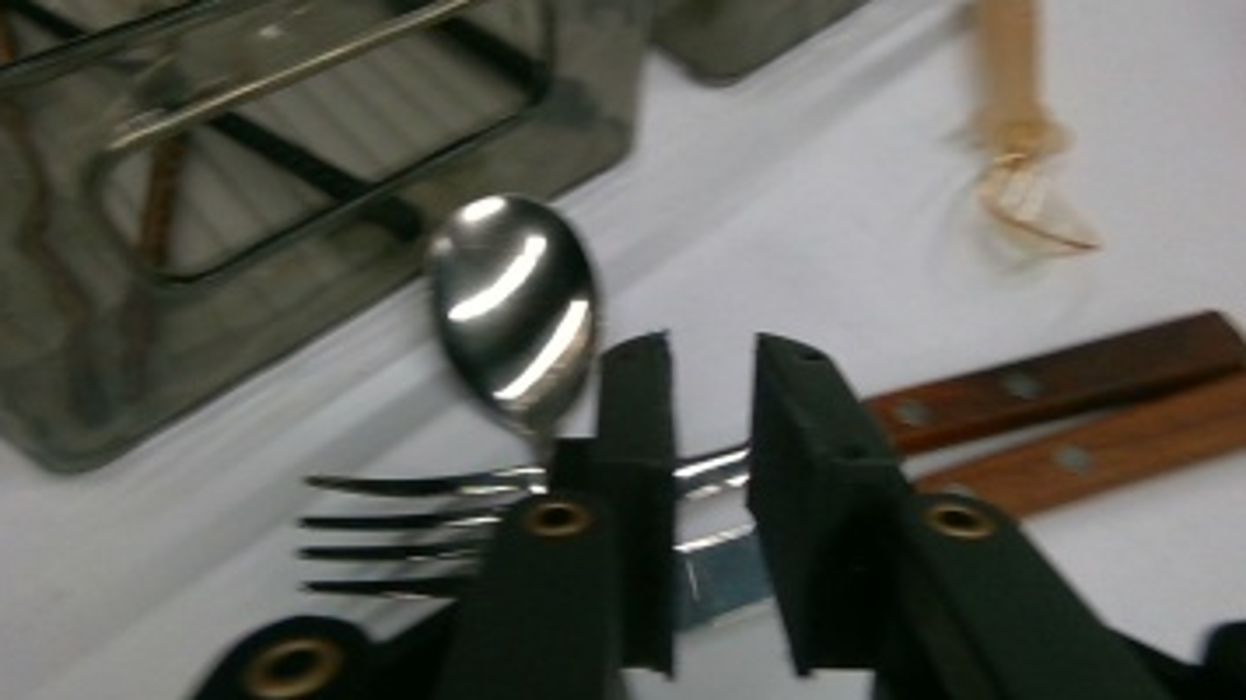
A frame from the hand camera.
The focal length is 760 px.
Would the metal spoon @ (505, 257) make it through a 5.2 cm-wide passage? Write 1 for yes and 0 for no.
1
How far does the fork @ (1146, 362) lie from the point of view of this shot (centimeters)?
16.7
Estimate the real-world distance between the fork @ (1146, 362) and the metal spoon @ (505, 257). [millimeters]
142
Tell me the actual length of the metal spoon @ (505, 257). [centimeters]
5.0
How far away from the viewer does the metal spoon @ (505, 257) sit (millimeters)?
160
